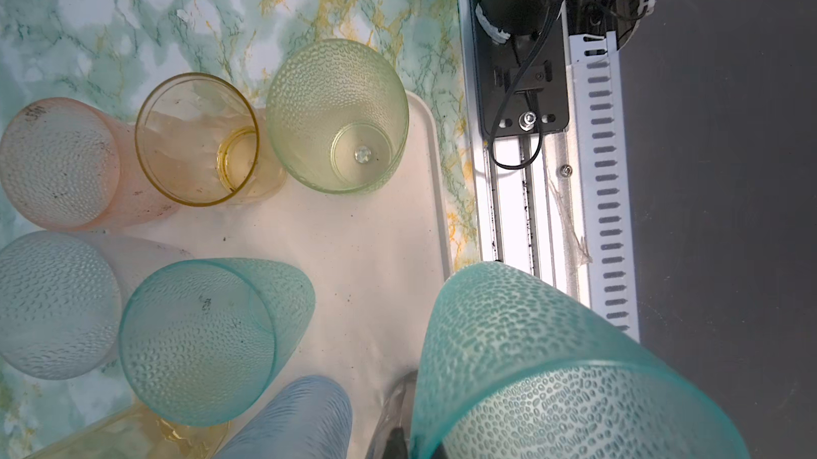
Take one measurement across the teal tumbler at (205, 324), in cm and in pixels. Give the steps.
True span ≈ 7.9 cm
Edge pixels: (145, 280), (275, 376)
Span in the image = √((275 − 145)² + (376 − 280)²) = 162 px
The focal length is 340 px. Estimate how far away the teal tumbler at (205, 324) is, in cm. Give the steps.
Distance from the camera = focal length × true span ÷ span in the image = 340 × 7.9 ÷ 162 = 16.6 cm
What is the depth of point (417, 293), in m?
0.28
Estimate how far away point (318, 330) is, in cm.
28.4
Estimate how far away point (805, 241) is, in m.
0.29
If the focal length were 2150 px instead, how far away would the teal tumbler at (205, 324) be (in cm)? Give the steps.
Distance from the camera = focal length × true span ÷ span in the image = 2150 × 7.9 ÷ 162 = 104.8 cm
